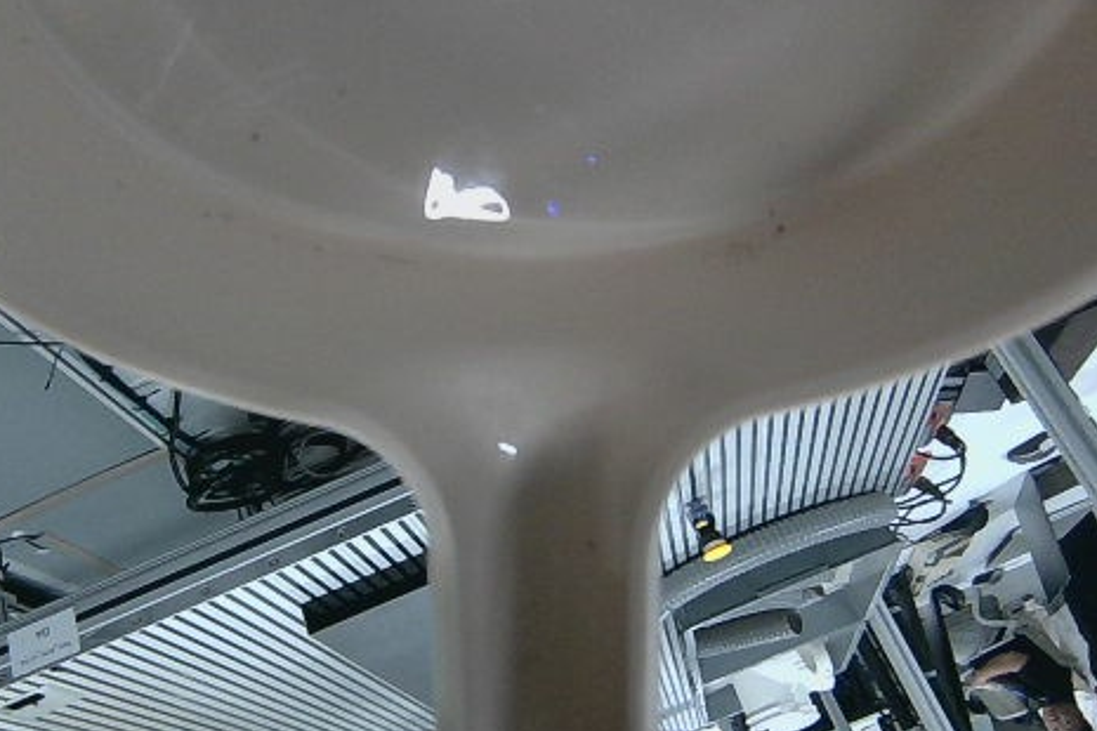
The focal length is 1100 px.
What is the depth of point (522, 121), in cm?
19.4
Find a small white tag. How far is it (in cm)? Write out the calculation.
Location: (48, 640)
Endpoints: (9, 655), (77, 628)
Size in the image = √((77 - 9)² + (655 - 628)²) = 73 px
Physical size ≈ 8.0 cm
Depth = focal length · physical size / size in the image = 1100 · 8.0 / 73 = 120.5 cm
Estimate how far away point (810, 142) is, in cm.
18.4
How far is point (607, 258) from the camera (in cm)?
18.4
